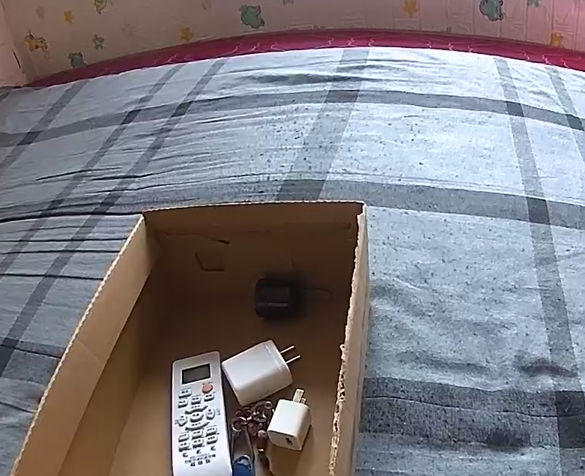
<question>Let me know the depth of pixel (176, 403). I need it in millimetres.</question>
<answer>373 millimetres or so.</answer>
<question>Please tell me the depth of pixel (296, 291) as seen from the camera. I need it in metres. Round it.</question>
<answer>The camera is 0.44 metres from pixel (296, 291).</answer>
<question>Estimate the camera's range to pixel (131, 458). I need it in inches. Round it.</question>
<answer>14 inches, roughly.</answer>
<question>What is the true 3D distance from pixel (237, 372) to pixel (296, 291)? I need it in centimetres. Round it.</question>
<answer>That's roughly 10 centimetres.</answer>
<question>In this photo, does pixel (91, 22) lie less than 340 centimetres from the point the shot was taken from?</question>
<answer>Yep</answer>
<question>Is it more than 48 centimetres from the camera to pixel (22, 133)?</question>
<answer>Yep</answer>
